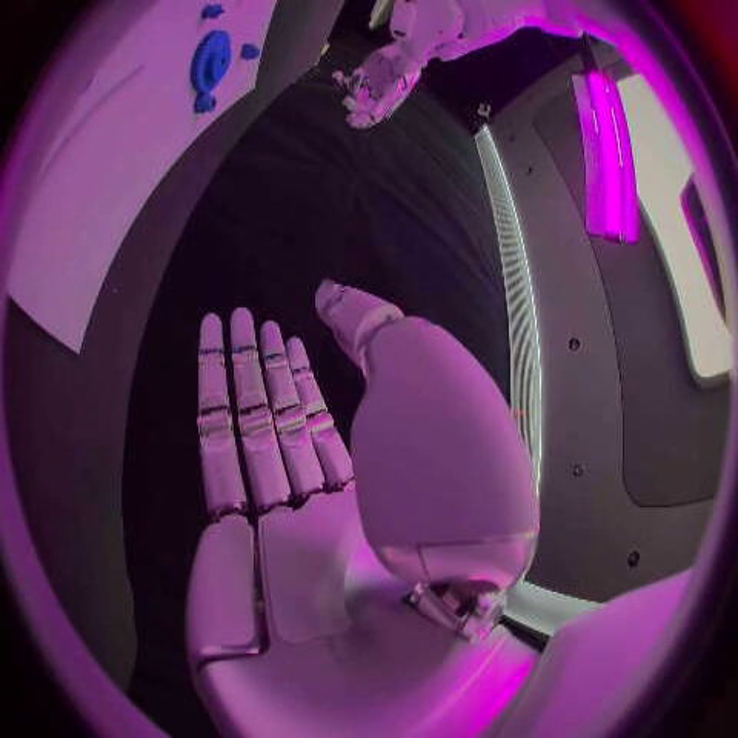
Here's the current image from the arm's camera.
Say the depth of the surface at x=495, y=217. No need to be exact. About 140cm.
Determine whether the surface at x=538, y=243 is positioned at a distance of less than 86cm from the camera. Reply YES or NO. NO.
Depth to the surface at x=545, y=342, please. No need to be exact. About 107cm.
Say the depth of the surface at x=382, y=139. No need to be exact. About 95cm.
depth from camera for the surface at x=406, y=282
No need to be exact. About 85cm.
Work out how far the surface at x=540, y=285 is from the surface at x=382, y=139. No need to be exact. About 132cm.
